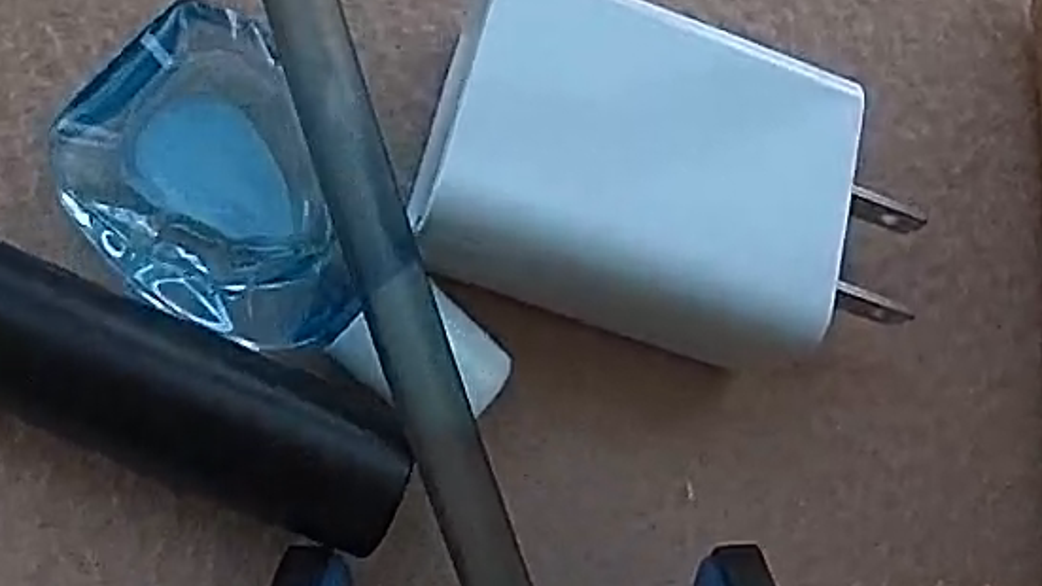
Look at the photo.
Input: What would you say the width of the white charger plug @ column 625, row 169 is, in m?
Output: approximately 0.046 metres
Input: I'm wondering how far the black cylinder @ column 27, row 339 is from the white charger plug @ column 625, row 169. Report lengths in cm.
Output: approximately 6.3 centimetres
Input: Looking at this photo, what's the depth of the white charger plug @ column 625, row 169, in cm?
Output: approximately 12.0 centimetres
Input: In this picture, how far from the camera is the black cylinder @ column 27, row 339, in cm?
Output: approximately 10.8 centimetres
